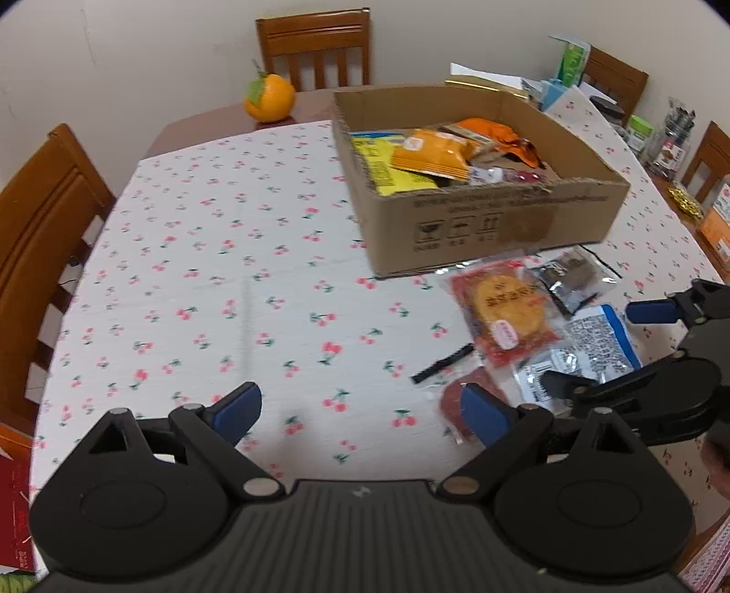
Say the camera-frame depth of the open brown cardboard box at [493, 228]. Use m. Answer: The open brown cardboard box at [493, 228] is at a depth of 0.238 m.
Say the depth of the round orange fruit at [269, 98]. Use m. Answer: The round orange fruit at [269, 98] is at a depth of 0.418 m.
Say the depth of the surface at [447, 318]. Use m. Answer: The surface at [447, 318] is at a depth of 0.240 m.
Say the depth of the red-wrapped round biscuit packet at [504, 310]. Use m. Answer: The red-wrapped round biscuit packet at [504, 310] is at a depth of 0.215 m.
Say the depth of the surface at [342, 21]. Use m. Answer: The surface at [342, 21] is at a depth of 0.837 m.
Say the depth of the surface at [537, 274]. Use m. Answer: The surface at [537, 274] is at a depth of 0.245 m.
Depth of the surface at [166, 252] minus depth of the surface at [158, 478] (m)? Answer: From the viewpoint, the surface at [166, 252] is farther than the surface at [158, 478] by approximately 0.236 m.
